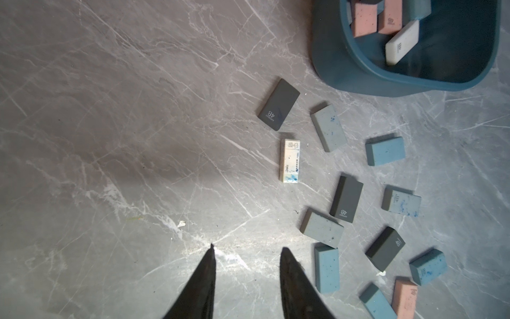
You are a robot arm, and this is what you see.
In a left-right flipped copy of this picture, which side would the dark eraser seen at (279, 105) be on relative to the pink eraser seen at (364, 25), right or left?
[a] left [b] right
b
After mirroring the image left-to-right, which would appear higher, the dark eraser seen at (279, 105) or the pink eraser seen at (364, 25)?
[a] the dark eraser [b] the pink eraser
b
Suppose the image is rotated 180 degrees. Which of the pink eraser seen at (364, 25) or the dark eraser seen at (279, 105) would end up nearer the top edge?
[a] the pink eraser [b] the dark eraser
b
If sunlight bounced off a mirror at the pink eraser seen at (364, 25) and landed on the dark eraser seen at (279, 105), which way in the frame would the reflected light travel, right or left?
[a] left [b] right
a
